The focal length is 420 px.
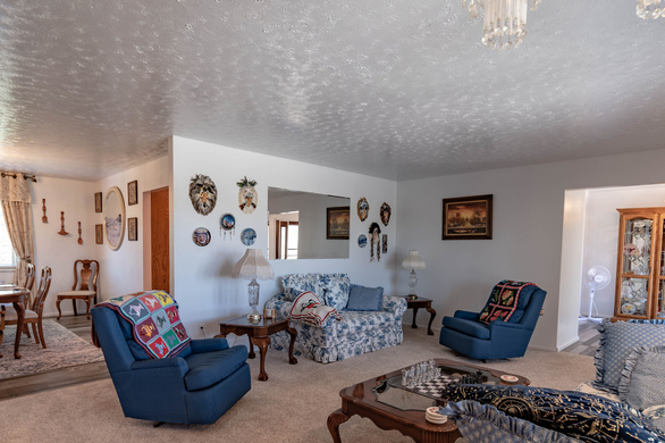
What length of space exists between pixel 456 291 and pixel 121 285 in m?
5.28

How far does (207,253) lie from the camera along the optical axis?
4.86m

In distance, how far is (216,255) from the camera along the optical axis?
4940mm

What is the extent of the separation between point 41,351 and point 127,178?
2745 millimetres

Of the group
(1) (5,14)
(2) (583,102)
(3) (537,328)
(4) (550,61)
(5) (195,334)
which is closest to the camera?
(1) (5,14)

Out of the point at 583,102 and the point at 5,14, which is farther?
the point at 583,102

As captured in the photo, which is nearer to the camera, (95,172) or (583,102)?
(583,102)

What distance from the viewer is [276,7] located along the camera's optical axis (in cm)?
222

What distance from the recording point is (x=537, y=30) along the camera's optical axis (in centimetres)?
239

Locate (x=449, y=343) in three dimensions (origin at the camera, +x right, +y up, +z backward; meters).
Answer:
(1.42, -1.51, -4.98)

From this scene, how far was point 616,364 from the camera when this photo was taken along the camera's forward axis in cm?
252

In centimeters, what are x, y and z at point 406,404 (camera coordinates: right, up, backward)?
(43, -108, -234)

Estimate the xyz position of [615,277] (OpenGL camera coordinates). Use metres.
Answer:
(4.96, -1.04, -7.39)

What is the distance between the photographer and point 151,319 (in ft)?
10.1

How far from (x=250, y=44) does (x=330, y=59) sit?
1.63 feet

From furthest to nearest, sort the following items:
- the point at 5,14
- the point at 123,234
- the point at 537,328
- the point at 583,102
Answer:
the point at 123,234 > the point at 537,328 > the point at 583,102 > the point at 5,14

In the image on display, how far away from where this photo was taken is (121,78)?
3.07 meters

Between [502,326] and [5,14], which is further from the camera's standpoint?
[502,326]

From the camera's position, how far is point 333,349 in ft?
15.0

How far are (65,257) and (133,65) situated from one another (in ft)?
19.2

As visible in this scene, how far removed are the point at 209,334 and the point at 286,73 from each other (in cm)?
319

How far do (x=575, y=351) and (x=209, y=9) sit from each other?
5.55 meters

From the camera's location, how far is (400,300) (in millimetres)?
5595
